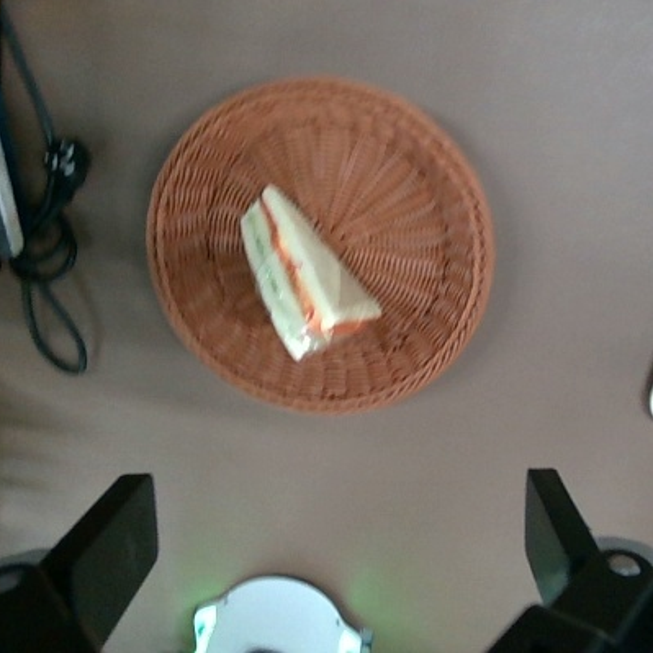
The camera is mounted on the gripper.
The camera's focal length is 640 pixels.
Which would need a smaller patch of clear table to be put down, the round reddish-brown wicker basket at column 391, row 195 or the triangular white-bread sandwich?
the triangular white-bread sandwich

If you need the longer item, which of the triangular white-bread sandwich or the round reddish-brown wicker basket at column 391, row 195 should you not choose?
the triangular white-bread sandwich

